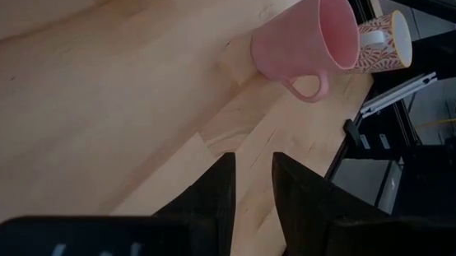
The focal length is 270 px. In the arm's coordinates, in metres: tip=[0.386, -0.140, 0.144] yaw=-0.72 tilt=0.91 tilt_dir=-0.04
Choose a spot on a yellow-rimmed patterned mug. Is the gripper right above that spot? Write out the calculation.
Yellow-rimmed patterned mug: pixel (387, 56)
Where the gripper would land: (115, 165)
Gap right in the picture ≈ 0.325 m
Gap up in the picture ≈ 0.154 m
Picture right, in the arm's axes = (cos(yaw), sin(yaw)) = (cos(-0.72), sin(-0.72)) = (0.752, -0.659)
Picture up, in the arm's axes = (-sin(yaw), cos(yaw)) = (0.659, 0.752)
Move = gap right × picture right + gap up × picture up = 0.325 × (0.752, -0.659) + 0.154 × (0.659, 0.752) = (0.346, -0.098) m
New position = tip + move = (0.386, -0.140) + (0.346, -0.098) = (0.732, -0.238) m
Length of the move = √(0.346² + (-0.098)²) = 0.360 m
Lined up (within 0.02 m)? 0.360 ≥ 0.02, so no
